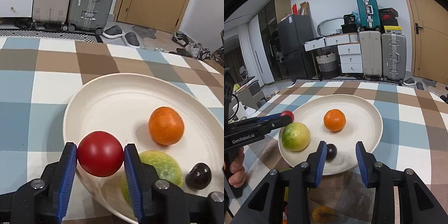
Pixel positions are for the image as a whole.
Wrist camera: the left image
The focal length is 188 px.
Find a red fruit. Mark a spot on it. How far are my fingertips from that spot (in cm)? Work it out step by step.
Where the fingertips would meet: at (100, 148), depth ≈ 13.1 cm
Red fruit: at (100, 157), depth ≈ 11.4 cm
Ahead = object depth − fingertip depth = 11.4 − 13.1 = -1.7 cm
Right of the fingertips ≈ 0.0 cm
Down from the fingertips ≈ 0.1 cm
Distance = √(ahead² + right² + down²) = √((-1.7)² + 0.0² + 0.1²) = 1.7 cm
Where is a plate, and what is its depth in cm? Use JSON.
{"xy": [105, 89], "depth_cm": 22.5}
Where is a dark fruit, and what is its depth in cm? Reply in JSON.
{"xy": [198, 175], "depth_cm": 15.1}
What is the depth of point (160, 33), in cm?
211.0
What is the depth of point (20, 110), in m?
0.192
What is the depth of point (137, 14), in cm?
204.7
